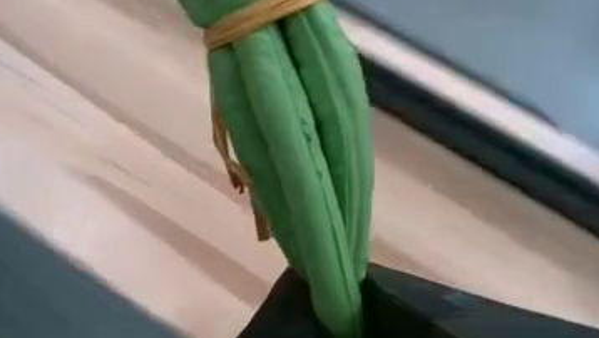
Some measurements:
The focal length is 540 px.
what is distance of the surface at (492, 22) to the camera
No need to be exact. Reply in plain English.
The z-distance from the camera to the surface at (492, 22) is 33 cm.
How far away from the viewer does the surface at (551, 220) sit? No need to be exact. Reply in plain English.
From the look of it, the surface at (551, 220) is 30 cm from the camera.
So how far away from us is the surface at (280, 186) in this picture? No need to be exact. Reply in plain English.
In this image, the depth of the surface at (280, 186) is roughly 9 cm.
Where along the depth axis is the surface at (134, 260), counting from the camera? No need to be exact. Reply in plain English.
Measured from the camera, the surface at (134, 260) is 32 cm away.
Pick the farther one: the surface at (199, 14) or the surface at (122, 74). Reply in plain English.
Out of the surface at (199, 14) and the surface at (122, 74), the one further from the camera is the surface at (122, 74).
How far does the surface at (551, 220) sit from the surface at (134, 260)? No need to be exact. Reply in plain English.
The distance separating the surface at (134, 260) and the surface at (551, 220) is roughly 24 cm.
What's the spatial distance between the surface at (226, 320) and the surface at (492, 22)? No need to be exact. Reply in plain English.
Taking depth into account, the surface at (226, 320) and the surface at (492, 22) are 24 cm apart.
